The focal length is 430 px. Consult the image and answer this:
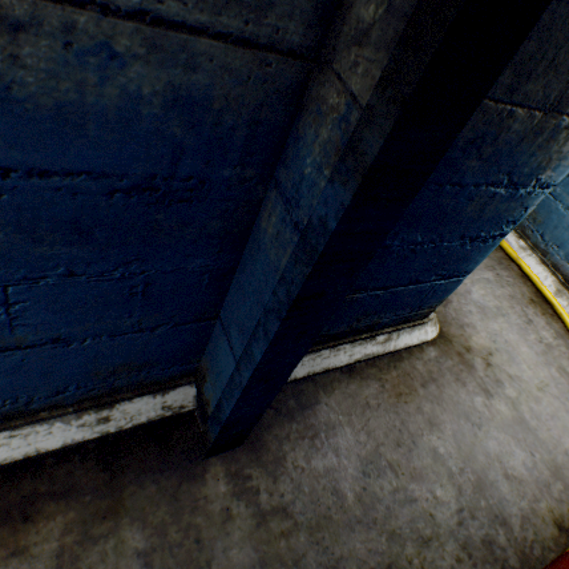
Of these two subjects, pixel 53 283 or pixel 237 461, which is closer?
pixel 53 283

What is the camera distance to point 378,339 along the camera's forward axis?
8.11ft

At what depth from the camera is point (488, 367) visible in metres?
2.80

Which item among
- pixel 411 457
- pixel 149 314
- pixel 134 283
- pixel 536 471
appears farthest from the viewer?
pixel 536 471

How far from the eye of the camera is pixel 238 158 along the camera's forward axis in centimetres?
105

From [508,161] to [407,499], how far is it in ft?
5.32

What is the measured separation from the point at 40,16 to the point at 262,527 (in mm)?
1802

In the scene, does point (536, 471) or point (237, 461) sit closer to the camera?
point (237, 461)

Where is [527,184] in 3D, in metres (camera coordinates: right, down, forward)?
(1.06, -0.44, 1.73)

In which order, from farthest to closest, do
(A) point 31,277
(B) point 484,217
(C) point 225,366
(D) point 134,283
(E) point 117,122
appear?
1. (B) point 484,217
2. (C) point 225,366
3. (D) point 134,283
4. (A) point 31,277
5. (E) point 117,122

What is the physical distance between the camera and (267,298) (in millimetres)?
1246

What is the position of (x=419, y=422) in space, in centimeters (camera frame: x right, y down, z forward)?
(77, 78, 234)

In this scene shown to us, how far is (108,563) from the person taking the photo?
1584 mm

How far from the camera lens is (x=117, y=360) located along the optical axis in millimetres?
1580

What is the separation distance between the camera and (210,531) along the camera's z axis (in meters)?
1.73

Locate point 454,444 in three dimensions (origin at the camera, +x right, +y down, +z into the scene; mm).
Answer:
(963, 903, 2318)

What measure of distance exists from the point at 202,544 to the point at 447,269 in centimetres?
163

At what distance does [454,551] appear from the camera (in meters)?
1.95

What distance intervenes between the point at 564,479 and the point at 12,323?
288 centimetres

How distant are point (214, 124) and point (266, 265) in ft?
1.38

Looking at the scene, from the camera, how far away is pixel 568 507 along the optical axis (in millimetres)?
2289

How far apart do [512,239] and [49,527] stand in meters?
4.00

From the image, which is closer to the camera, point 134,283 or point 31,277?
point 31,277
